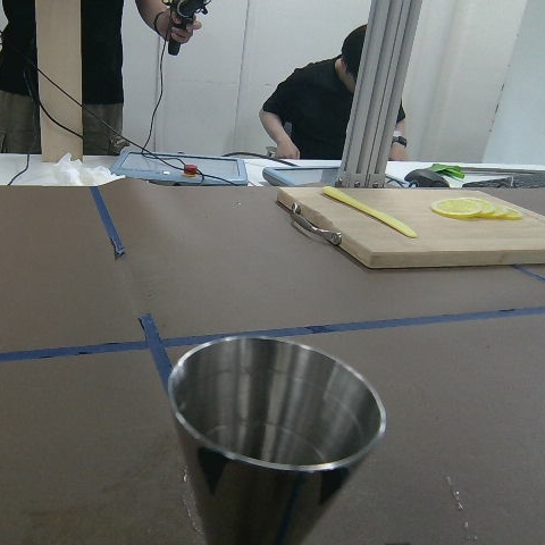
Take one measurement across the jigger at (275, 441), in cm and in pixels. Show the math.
Actual size ≈ 4.2 cm
Endpoints: (179, 441), (377, 441)
Apparent size = 377 - 179 = 198 px
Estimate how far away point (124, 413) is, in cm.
28.7
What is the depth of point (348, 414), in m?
0.129
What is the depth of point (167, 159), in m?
1.238
